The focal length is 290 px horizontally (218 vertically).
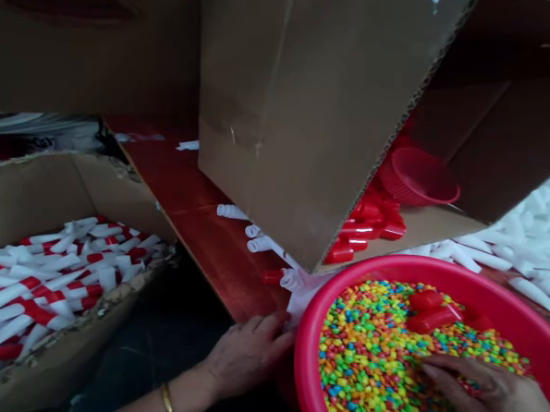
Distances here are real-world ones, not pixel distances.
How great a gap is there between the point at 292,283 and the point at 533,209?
2.134 ft

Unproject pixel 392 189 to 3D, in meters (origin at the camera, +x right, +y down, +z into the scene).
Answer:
(0.191, -0.032, 0.495)

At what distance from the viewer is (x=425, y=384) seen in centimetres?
28.0

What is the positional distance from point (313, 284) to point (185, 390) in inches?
8.08

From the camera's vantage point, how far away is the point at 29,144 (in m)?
1.17

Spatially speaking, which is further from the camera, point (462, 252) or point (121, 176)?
point (121, 176)

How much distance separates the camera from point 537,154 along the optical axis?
1.430 feet

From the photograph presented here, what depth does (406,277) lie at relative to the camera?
1.274 feet

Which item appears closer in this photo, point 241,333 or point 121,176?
point 241,333

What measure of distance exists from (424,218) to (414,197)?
2.39 inches

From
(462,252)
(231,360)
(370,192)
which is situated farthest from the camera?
(462,252)

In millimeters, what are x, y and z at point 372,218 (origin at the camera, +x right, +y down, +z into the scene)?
(126, 23, 381)

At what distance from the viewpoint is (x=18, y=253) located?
58.9 centimetres

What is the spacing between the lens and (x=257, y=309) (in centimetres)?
35.6

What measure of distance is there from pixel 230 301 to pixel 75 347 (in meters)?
0.26

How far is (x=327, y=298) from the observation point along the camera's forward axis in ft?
0.91

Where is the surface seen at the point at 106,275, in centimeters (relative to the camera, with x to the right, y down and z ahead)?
(-37.1, 20.0, 59.6)

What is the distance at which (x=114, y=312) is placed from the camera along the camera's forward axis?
424mm

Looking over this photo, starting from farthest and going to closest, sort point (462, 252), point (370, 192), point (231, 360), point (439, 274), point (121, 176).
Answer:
point (121, 176)
point (462, 252)
point (370, 192)
point (439, 274)
point (231, 360)

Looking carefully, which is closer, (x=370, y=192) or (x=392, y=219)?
(x=392, y=219)

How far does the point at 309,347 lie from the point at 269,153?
0.25 meters

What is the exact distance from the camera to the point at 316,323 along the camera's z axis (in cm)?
25.2

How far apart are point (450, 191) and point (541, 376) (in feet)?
1.21
